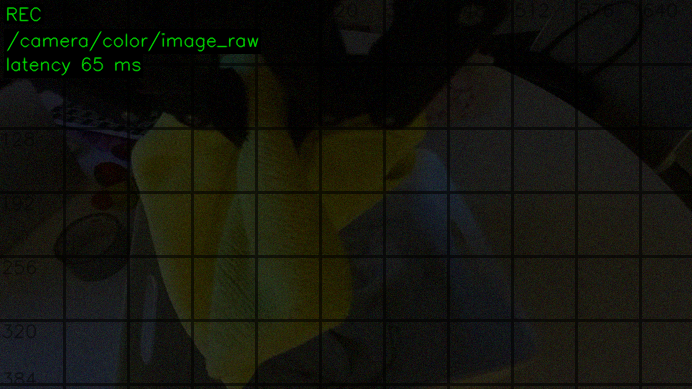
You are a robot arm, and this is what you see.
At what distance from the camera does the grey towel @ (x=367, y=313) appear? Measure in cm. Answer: In camera coordinates, the grey towel @ (x=367, y=313) has a depth of 50.6cm.
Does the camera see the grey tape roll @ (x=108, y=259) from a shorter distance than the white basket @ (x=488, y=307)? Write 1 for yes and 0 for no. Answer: 0
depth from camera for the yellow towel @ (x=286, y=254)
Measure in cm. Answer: From the viewpoint of this photo, the yellow towel @ (x=286, y=254) is 13.1cm away.
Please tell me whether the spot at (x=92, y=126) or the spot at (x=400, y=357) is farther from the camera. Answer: In terms of distance to the camera, between the spot at (x=92, y=126) and the spot at (x=400, y=357) the larger belongs to the spot at (x=92, y=126).
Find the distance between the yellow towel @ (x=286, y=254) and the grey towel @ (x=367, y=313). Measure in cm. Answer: A string stretched from the yellow towel @ (x=286, y=254) to the grey towel @ (x=367, y=313) would measure 40.1cm.
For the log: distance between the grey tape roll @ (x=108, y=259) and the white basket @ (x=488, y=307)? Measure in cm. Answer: The segment joining the grey tape roll @ (x=108, y=259) and the white basket @ (x=488, y=307) has a length of 50.7cm.
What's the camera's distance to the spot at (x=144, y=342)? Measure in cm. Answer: In this image, the depth of the spot at (x=144, y=342) is roughly 43.7cm.
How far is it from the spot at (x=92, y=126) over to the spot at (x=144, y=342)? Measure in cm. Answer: Straight-line distance, the spot at (x=92, y=126) to the spot at (x=144, y=342): 52.6cm.
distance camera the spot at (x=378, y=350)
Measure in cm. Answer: Relative to the camera, the spot at (x=378, y=350) sits at a depth of 48.8cm.
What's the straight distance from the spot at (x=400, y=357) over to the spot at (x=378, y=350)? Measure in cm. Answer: Straight-line distance, the spot at (x=400, y=357) to the spot at (x=378, y=350): 3.5cm.
